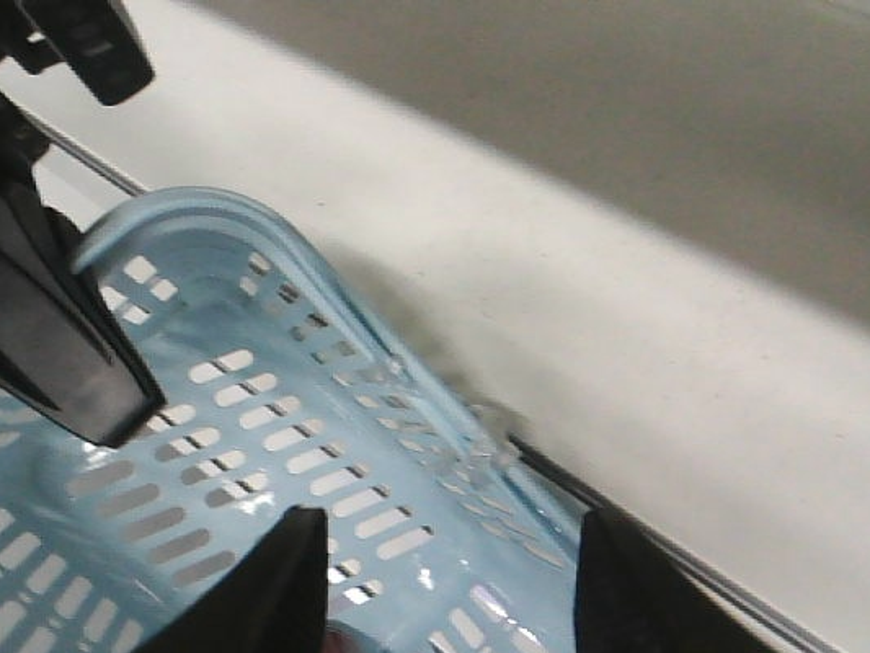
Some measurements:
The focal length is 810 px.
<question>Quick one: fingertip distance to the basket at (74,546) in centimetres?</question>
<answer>About 30.8 centimetres.</answer>
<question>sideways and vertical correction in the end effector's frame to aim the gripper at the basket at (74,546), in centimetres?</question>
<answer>Left: 17.2 centimetres, down: 13.8 centimetres.</answer>
